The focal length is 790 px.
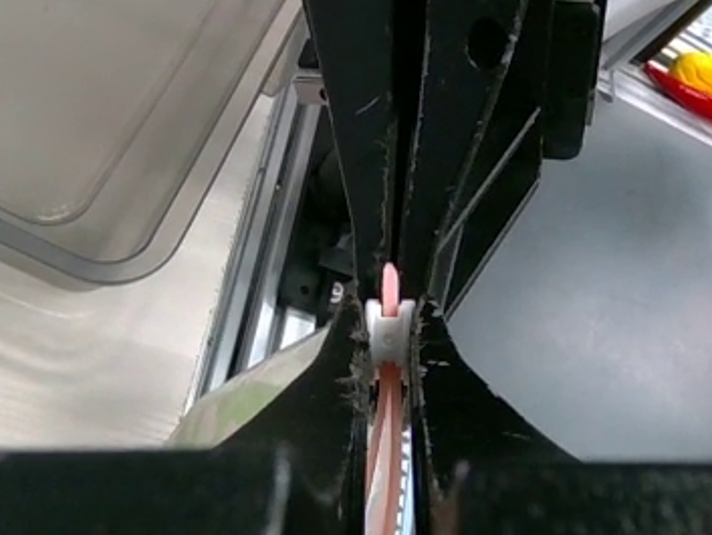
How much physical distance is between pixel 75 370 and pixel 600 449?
0.383 m

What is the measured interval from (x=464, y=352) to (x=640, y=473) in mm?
557

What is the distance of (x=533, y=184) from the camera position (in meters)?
0.191

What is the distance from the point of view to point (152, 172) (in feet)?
1.755

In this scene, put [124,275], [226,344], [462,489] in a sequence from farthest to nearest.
[226,344]
[124,275]
[462,489]

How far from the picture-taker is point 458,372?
0.354ft

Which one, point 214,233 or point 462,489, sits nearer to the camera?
point 462,489

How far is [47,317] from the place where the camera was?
46.7 centimetres

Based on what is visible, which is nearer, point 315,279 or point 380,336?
point 380,336

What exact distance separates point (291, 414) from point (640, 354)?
24.63 inches

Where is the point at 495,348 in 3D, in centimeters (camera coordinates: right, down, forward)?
(10.6, 6.1, 59.9)

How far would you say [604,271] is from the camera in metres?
0.687

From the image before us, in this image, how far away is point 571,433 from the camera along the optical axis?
0.598 meters

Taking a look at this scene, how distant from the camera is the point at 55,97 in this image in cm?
52.6

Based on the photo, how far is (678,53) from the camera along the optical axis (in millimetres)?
899

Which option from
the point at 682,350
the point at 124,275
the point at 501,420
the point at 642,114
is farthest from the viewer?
the point at 642,114

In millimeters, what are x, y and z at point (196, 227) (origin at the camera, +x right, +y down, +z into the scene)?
(-106, -27, 533)

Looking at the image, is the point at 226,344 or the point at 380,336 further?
the point at 226,344

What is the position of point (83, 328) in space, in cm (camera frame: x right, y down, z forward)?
(-15.9, 3.5, 47.2)

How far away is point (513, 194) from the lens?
0.187 metres

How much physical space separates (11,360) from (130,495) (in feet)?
1.486

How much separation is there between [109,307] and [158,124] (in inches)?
5.55

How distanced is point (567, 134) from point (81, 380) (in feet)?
1.162
